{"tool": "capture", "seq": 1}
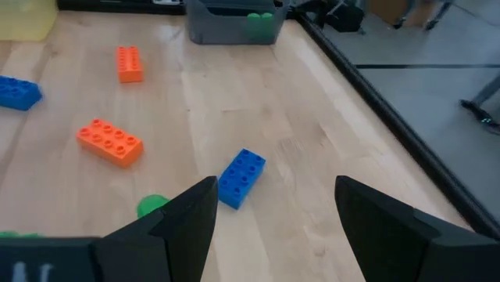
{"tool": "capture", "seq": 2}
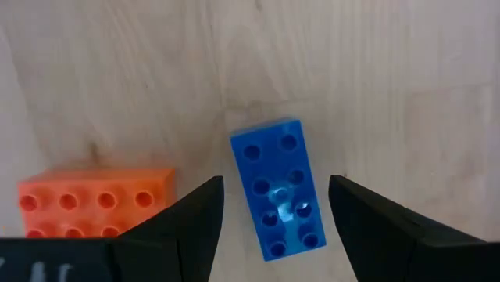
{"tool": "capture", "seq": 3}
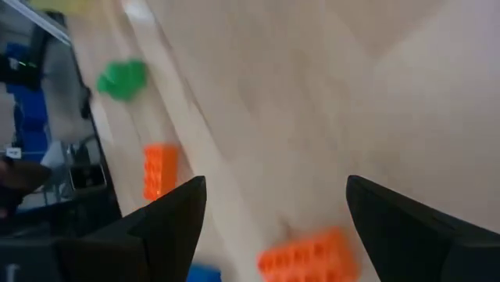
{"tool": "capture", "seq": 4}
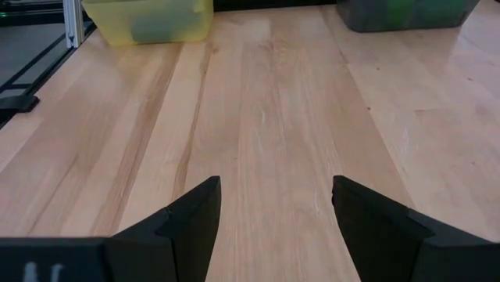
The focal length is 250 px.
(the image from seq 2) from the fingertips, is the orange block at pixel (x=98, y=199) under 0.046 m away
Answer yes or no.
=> no
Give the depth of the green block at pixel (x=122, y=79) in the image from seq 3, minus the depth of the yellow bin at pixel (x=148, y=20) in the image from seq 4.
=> -0.073 m
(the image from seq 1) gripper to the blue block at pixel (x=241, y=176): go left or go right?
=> left
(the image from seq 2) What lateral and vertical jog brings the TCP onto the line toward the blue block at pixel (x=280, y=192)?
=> right: 0.003 m and down: 0.006 m
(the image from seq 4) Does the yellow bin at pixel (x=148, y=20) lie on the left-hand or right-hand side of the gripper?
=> left
